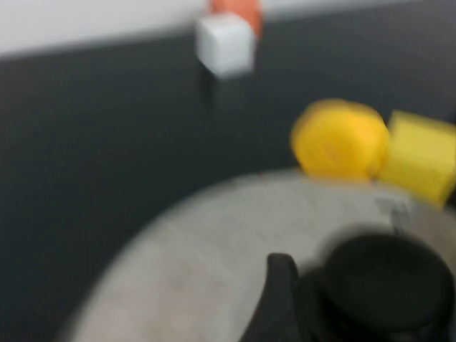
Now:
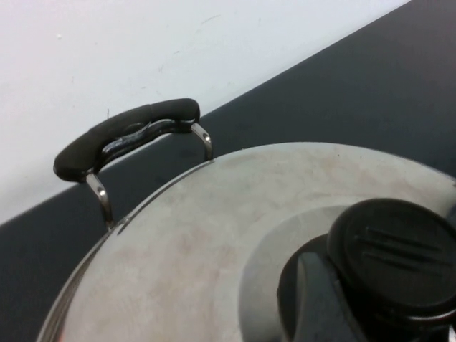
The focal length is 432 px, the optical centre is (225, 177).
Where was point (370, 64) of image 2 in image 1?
out of view
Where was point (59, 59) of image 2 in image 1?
out of view
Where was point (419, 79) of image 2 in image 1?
out of view
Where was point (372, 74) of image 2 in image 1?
out of view
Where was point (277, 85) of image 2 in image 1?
out of view
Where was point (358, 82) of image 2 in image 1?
out of view
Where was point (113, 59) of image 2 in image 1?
out of view
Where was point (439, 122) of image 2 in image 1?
out of view
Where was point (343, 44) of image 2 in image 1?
out of view
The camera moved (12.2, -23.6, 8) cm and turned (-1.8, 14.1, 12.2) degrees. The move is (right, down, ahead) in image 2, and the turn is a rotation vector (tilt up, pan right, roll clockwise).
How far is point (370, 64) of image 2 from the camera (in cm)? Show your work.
In image 1: out of view, so can't triangulate
Depth ~ 57.9 cm
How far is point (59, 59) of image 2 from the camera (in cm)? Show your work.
In image 1: out of view, so can't triangulate
Depth ~ 32.8 cm
